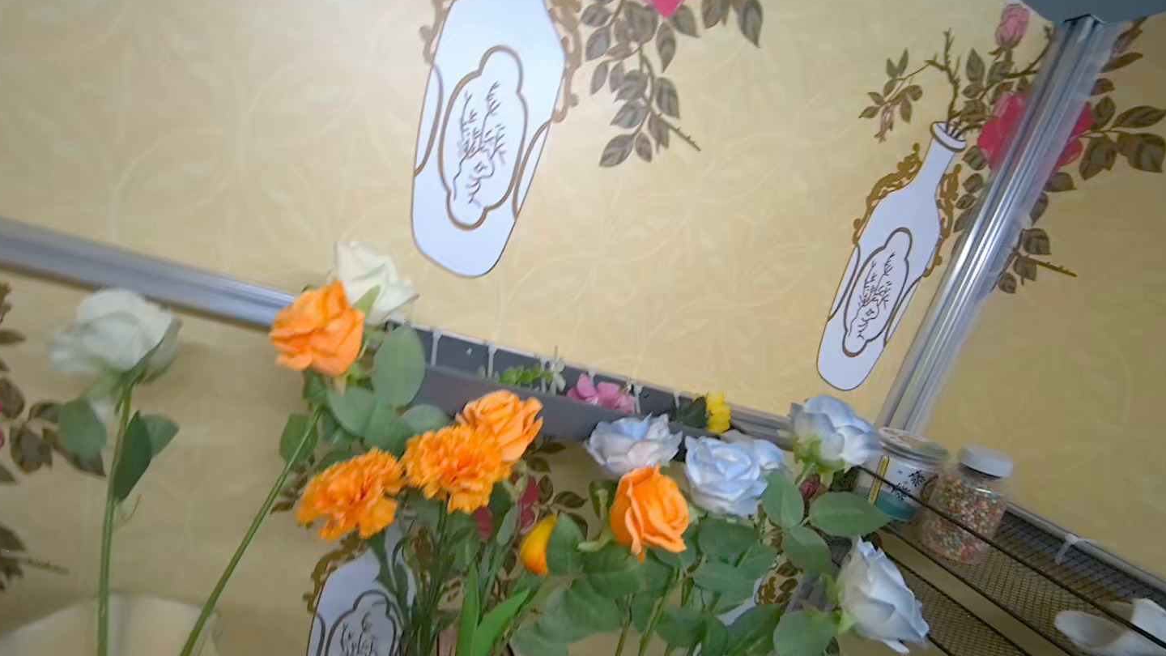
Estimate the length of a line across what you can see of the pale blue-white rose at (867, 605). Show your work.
Actual size ≈ 4.7 cm
Opposite edges: (847, 618), (904, 582)
Size in the image = √((904 − 847)² + (618 − 582)²) = 67 px
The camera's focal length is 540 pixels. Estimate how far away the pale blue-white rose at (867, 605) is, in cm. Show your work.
Distance from the camera = focal length × actual size / size in the image = 540 × 4.7 / 67 = 37.9 cm
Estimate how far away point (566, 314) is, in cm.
63.5
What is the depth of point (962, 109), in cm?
68.0
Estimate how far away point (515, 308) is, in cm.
61.6
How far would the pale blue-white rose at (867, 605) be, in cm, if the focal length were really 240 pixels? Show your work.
Distance from the camera = focal length × actual size / size in the image = 240 × 4.7 / 67 = 16.8 cm
